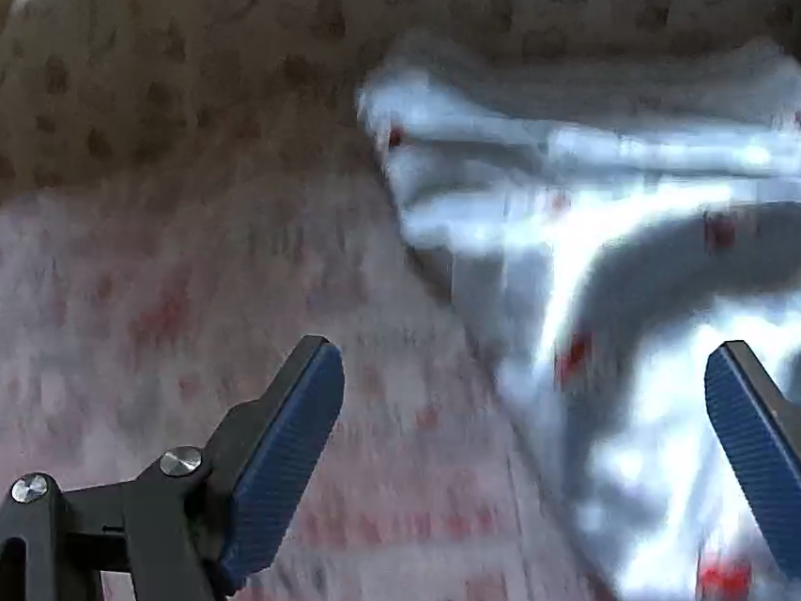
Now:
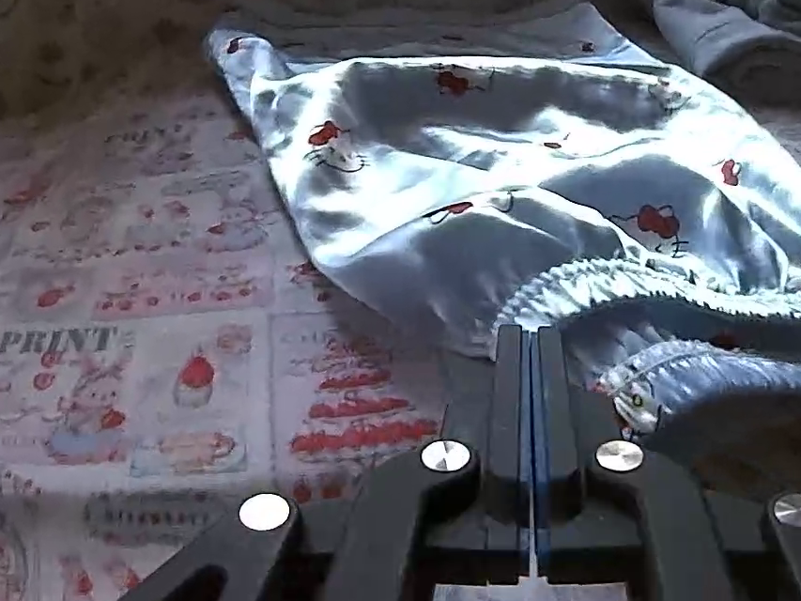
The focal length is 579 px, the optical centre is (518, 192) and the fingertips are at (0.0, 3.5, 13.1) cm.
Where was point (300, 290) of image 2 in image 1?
[548, 523]
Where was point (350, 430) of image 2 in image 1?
out of view
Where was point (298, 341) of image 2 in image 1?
[560, 589]
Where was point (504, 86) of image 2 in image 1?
[768, 232]
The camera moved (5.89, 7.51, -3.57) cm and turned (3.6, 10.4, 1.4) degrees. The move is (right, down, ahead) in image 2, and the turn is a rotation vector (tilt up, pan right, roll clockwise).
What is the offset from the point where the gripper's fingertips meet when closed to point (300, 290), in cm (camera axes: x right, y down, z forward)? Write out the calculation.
Same point in image 1: (548, 523)
Lens distortion: too large to triangulate
Depth by eye ≈ 18.6 cm
Right of the camera ≈ -7.5 cm
Down from the camera ≈ 3.3 cm
From the fingertips = (right, down, depth) − fingertips = (-7.5, 3.3, 18.6) − (0.0, 3.5, 13.1) = (-7.5, -0.2, 5.5) cm
Would closing now pinch that exact spot? no
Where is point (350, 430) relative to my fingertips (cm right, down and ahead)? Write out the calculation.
Same point in image 1: out of view, so can't triangulate
Depth by eye ≈ 14.2 cm
Right of the camera ≈ -4.5 cm
Down from the camera ≈ 6.4 cm
From the fingertips = (right, down, depth) − fingertips = (-4.5, 6.4, 14.2) − (0.0, 3.5, 13.1) = (-4.5, 2.9, 1.1) cm
Would closing now pinch that exact spot? no
